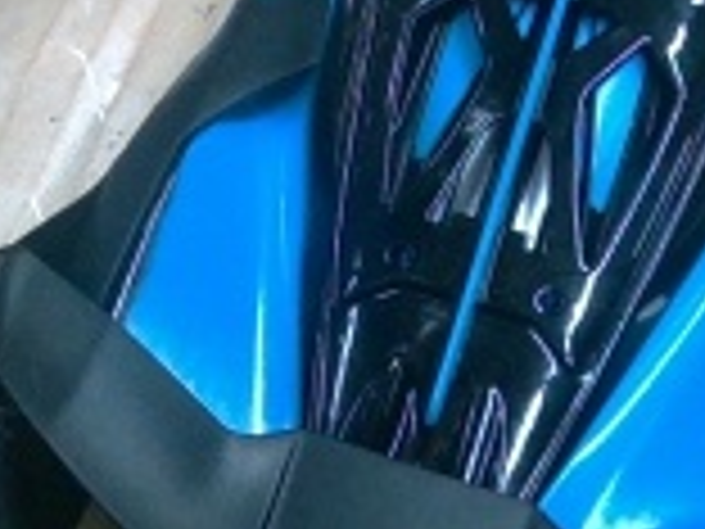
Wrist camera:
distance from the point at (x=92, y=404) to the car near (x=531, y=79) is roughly 0.039 meters
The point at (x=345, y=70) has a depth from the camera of 0.077 meters.
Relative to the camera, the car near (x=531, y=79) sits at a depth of 0.074 meters.
